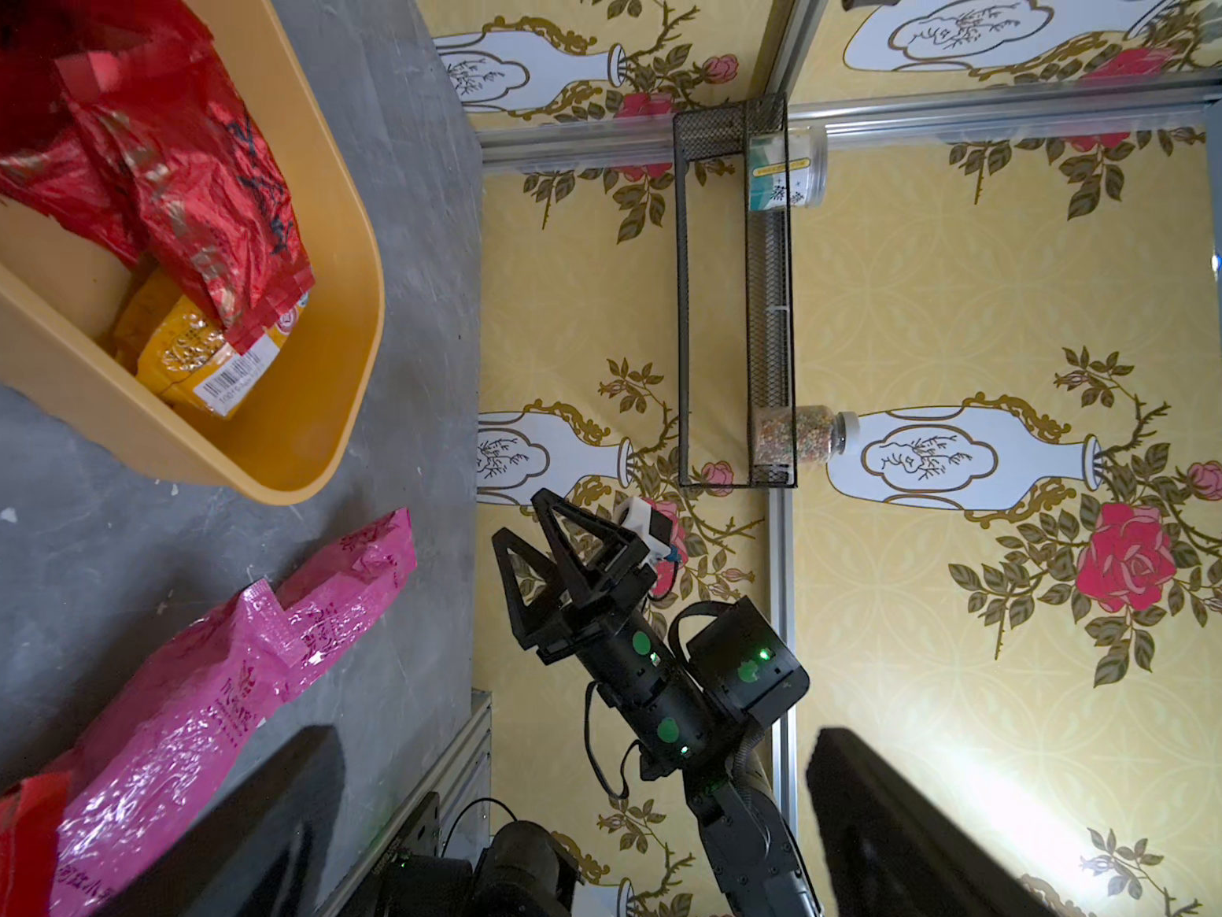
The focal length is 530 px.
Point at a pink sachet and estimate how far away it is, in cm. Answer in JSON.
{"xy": [151, 759], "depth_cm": 19.0}
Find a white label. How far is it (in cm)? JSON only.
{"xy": [225, 388], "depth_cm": 24.4}
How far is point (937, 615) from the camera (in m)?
0.682
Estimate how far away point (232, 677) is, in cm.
22.0
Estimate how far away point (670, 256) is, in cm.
75.3
